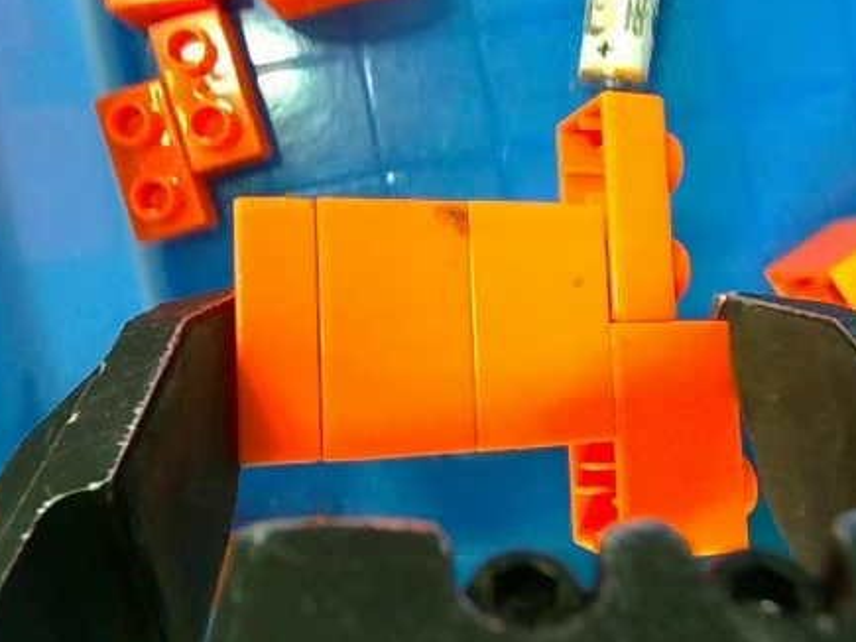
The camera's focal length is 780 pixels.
**distance from camera to the orange brick located at (274, 229)? Answer in a sentence.**
The depth at the orange brick located at (274, 229) is 90mm.

**From end to end, how long is the orange brick located at (274, 229)? Answer in a sentence.**
The maximum extent of the orange brick located at (274, 229) is roughly 31mm.

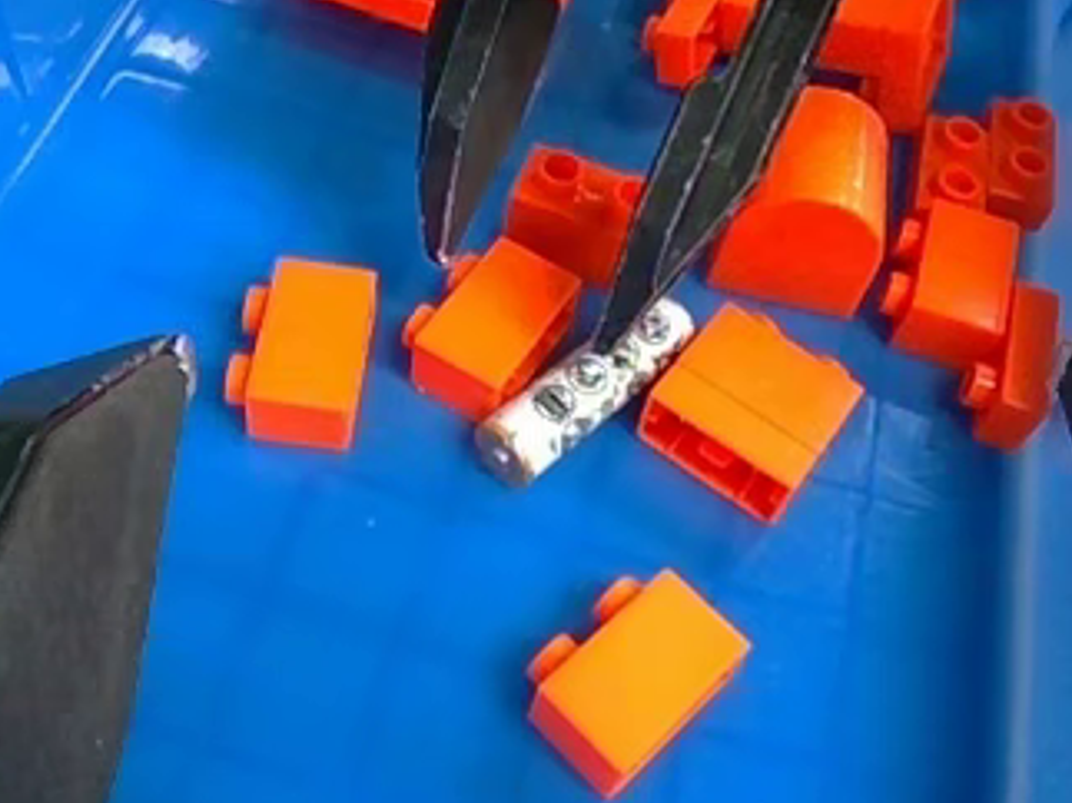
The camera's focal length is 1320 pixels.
**distance from camera to the orange brick located at (622, 695)? Answer in a sentence.**
The depth at the orange brick located at (622, 695) is 193mm.

